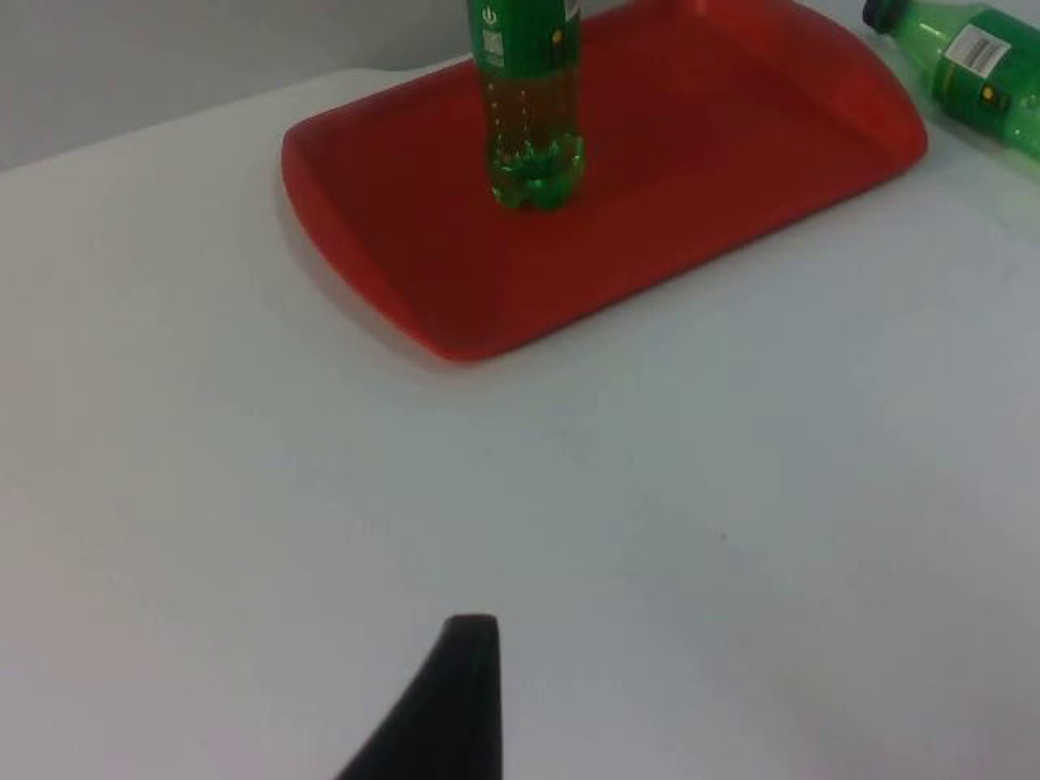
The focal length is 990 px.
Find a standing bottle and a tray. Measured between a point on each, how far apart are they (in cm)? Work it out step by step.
Standing bottle: pixel (532, 114), depth ≈ 56.6 cm
Tray: pixel (732, 147), depth ≈ 64.9 cm
Difference in the image plane ≈ 13.0 cm
Depth difference = 64.9 − 56.6 = 8.3 cm
Straight-line distance = √(difference in the image plane² + depth difference²) = √(13.0² + 8.3²) = 15.4 cm
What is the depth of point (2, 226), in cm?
64.2
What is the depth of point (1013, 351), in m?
0.53
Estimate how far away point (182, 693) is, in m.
0.43
